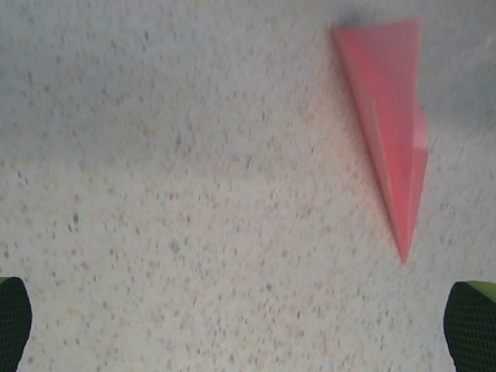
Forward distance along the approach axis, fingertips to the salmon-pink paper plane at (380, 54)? 29.5 cm
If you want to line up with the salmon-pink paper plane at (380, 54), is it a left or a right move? right
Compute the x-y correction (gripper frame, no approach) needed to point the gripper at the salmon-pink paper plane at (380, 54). right: 12.0 cm, down: 2.7 cm
